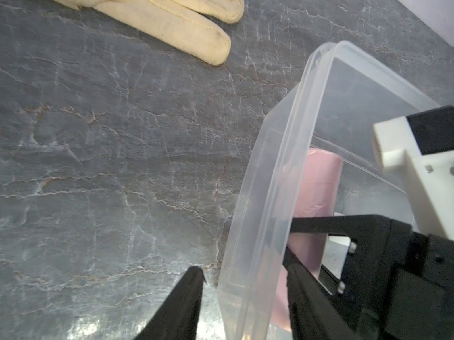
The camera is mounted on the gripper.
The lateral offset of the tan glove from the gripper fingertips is 6 cm to the left.
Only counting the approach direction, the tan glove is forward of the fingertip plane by 13 cm.
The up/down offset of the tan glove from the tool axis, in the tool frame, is 12 cm up.
